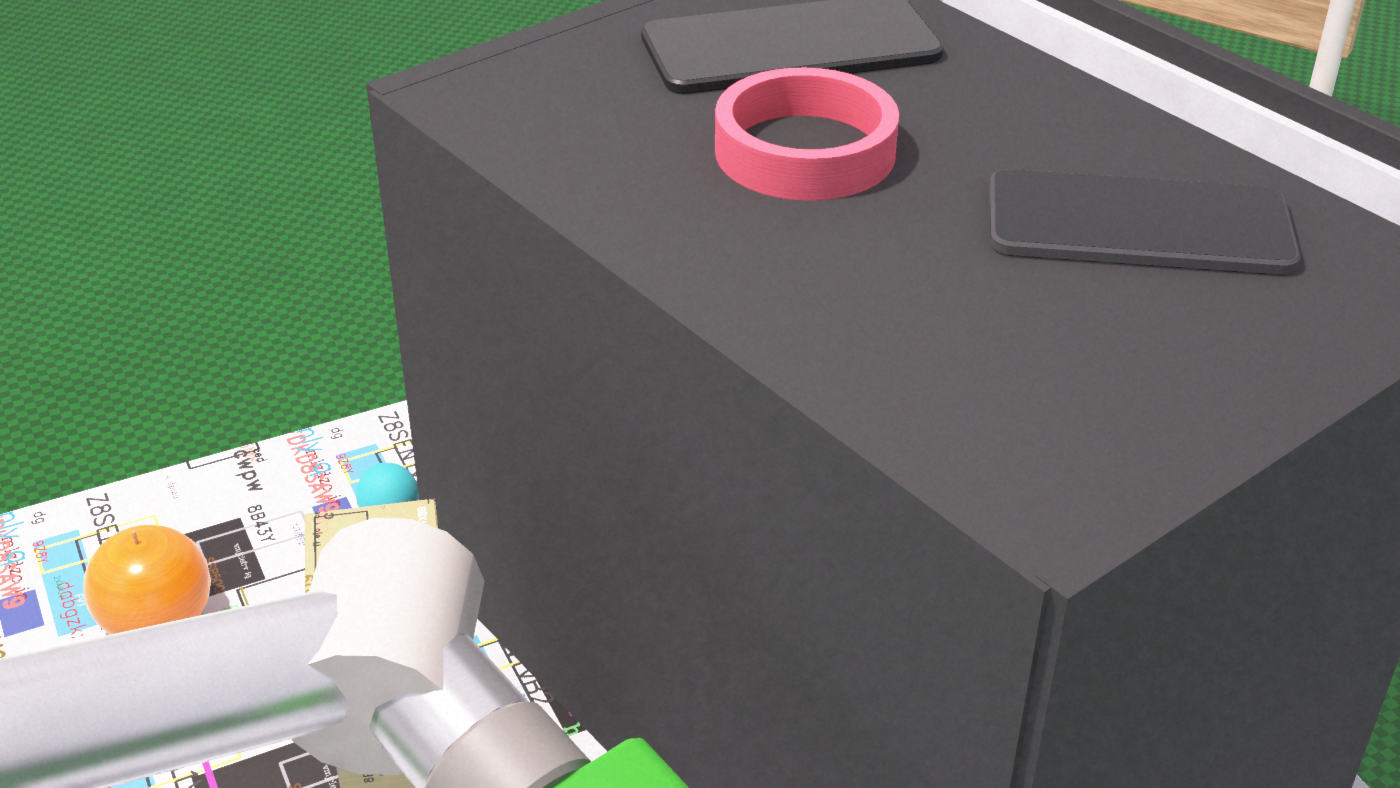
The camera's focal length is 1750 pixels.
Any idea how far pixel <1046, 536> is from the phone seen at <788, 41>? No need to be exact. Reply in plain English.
Around 404 millimetres.
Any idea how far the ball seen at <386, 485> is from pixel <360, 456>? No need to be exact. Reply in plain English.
Around 92 millimetres.
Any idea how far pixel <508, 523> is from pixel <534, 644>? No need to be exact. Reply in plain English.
Around 90 millimetres.
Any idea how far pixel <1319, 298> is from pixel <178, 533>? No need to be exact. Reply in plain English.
Around 701 millimetres.
